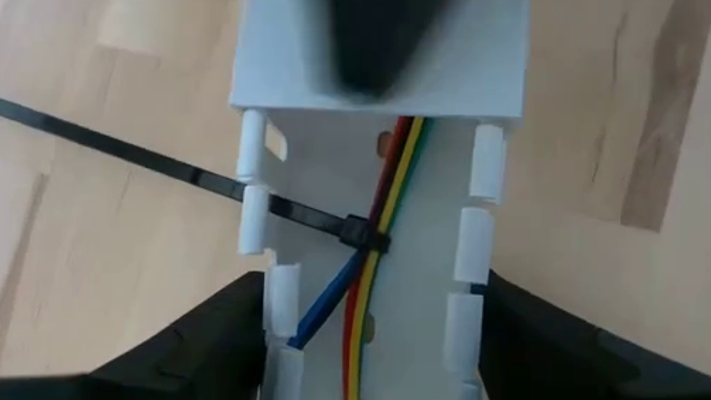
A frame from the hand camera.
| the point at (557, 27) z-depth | 5.0 inches |
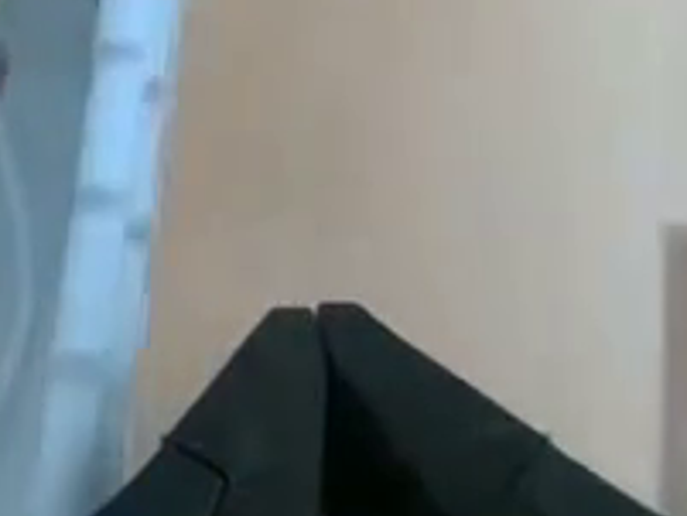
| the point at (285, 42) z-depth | 6.0 inches |
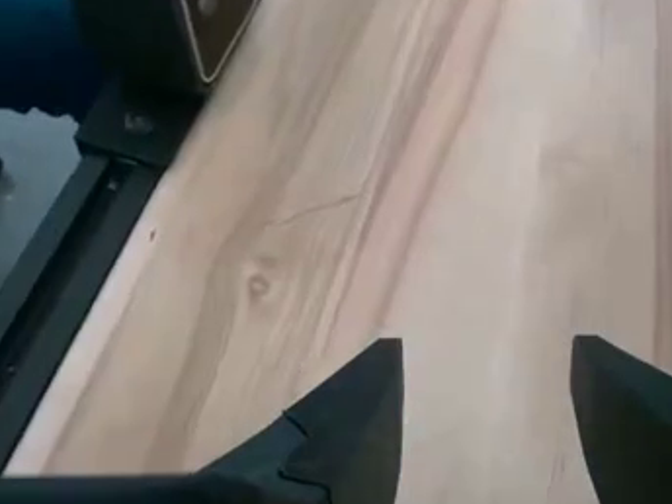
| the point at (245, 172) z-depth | 6.7 inches |
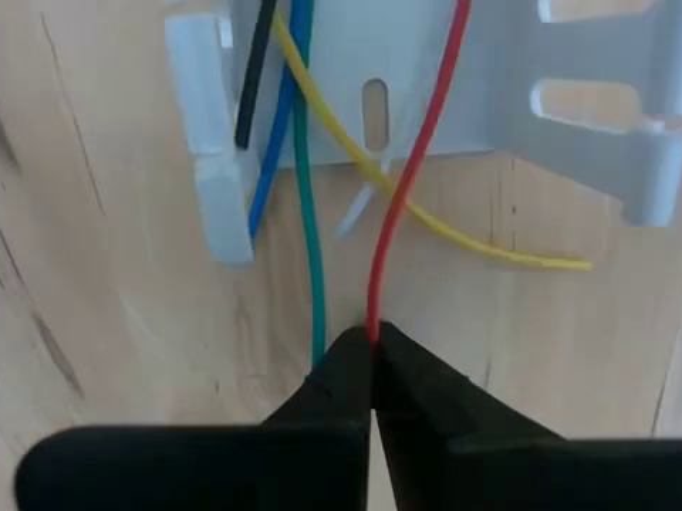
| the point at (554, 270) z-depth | 4.2 inches |
